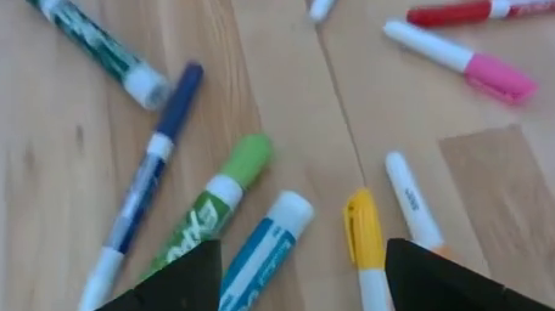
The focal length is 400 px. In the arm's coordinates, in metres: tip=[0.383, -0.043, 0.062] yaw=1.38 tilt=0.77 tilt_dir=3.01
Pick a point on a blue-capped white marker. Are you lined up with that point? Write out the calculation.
Blue-capped white marker: pixel (262, 254)
Going straight down, the gripper lands at: (304, 298)
Error right in the image ≈ -0.017 m
Error up in the image ≈ 0.016 m
Image right, in the arm's axes = (cos(yaw), sin(yaw)) = (cos(1.38), sin(1.38)) = (0.190, 0.982)
Image up, in the arm's axes = (-sin(yaw), cos(yaw)) = (-0.982, 0.190)
Move = error right · image right + error up · image up = -0.017 · (0.190, 0.982) + 0.016 · (-0.982, 0.190) = (-0.019, -0.014) m
New position = tip + move = (0.383, -0.043) + (-0.019, -0.014) = (0.364, -0.057) m
Length of the move = √((-0.019)² + (-0.014)²) = 0.024 m
Lined up (within 0.02 m)? 0.024 ≥ 0.02, so no
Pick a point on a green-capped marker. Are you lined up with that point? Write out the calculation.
Green-capped marker: pixel (205, 219)
Going straight down, the gripper lands at: (304, 298)
Error right in the image ≈ -0.042 m
Error up in the image ≈ 0.031 m
Image right, in the arm's axes = (cos(yaw), sin(yaw)) = (cos(1.38), sin(1.38)) = (0.190, 0.982)
Image up, in the arm's axes = (-sin(yaw), cos(yaw)) = (-0.982, 0.190)
Move = error right · image right + error up · image up = -0.042 · (0.190, 0.982) + 0.031 · (-0.982, 0.190) = (-0.038, -0.035) m
New position = tip + move = (0.383, -0.043) + (-0.038, -0.035) = (0.345, -0.078) m
Length of the move = √((-0.038)² + (-0.035)²) = 0.052 m
Lined up (within 0.02 m)? 0.052 ≥ 0.02, so no
